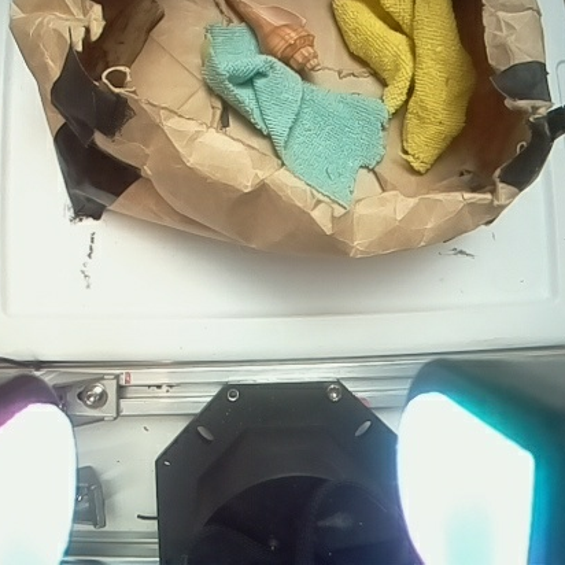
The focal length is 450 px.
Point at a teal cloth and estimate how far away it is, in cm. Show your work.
Pixel: (306, 114)
Edge pixels: (205, 50), (376, 164)
Apparent span = √((376 − 205)² + (164 − 50)²) = 206 px
True span ≈ 13.5 cm
Distance from the camera = focal length × true span / apparent span = 450 × 13.5 / 206 = 29.5 cm
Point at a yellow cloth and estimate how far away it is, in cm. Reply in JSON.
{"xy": [410, 44], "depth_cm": 28.2}
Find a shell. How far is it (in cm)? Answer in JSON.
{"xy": [280, 32], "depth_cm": 28.8}
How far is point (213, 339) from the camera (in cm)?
30.2
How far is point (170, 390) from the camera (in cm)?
30.6
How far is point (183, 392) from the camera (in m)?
0.305
